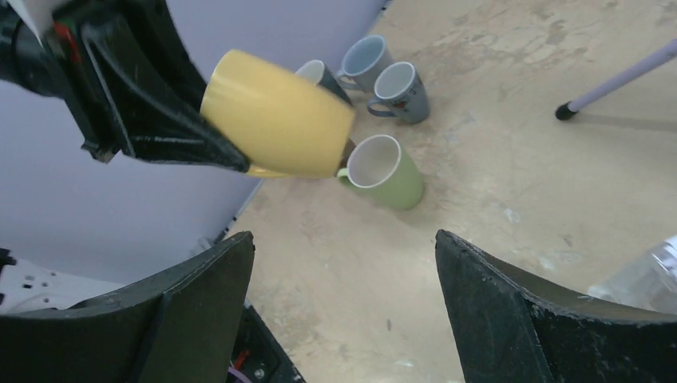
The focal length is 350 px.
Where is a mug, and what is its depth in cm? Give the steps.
Position in the image: (275, 116)
Endpoints: (203, 96), (342, 151)
Size in the image = sqrt((342 - 203)**2 + (151 - 96)**2) = 149 px
Actual size ~ 10.0 cm
Distance = focal length * actual size / size in the image = 350 * 10.0 / 149 = 23.5 cm
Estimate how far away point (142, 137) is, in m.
0.231
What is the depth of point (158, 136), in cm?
23.2
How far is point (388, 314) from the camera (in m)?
0.465
